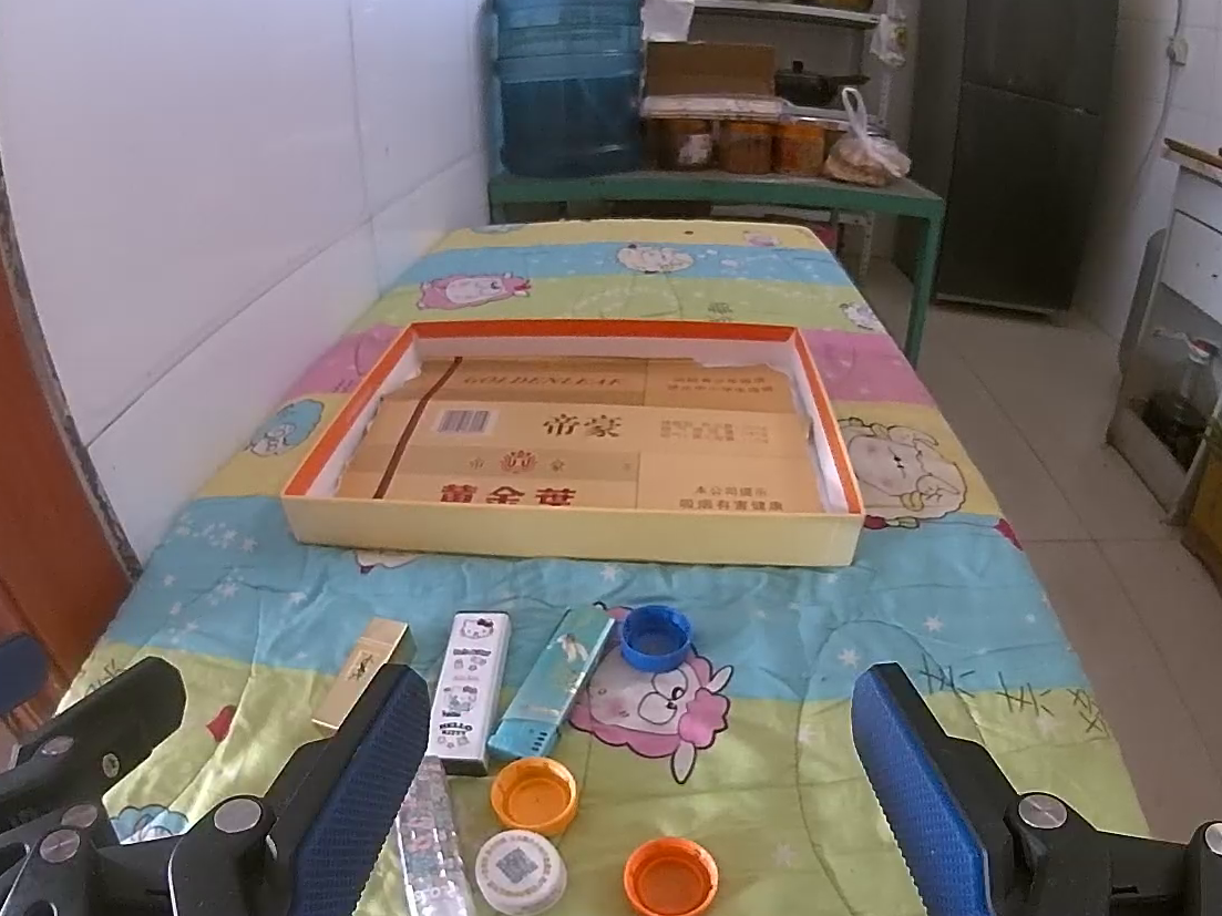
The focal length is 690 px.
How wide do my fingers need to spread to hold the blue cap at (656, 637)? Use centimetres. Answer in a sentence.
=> Side to side, the width of the blue cap at (656, 637) is about 3.2 centimetres.
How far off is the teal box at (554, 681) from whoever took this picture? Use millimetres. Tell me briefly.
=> The teal box at (554, 681) sits 267 millimetres from the camera.
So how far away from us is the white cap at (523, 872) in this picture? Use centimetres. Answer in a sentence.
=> In this image, the depth of the white cap at (523, 872) is roughly 19.8 centimetres.
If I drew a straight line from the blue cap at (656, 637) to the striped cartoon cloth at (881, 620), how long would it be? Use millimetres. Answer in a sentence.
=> A straight line from the blue cap at (656, 637) to the striped cartoon cloth at (881, 620) would be 107 millimetres long.
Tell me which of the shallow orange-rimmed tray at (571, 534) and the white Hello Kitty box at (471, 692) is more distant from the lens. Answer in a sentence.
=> In this photo, of the shallow orange-rimmed tray at (571, 534) and the white Hello Kitty box at (471, 692), the more distant one is the shallow orange-rimmed tray.
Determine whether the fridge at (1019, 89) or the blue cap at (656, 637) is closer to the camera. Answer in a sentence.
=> Between the fridge at (1019, 89) and the blue cap at (656, 637), the one that comes first in depth is the blue cap.
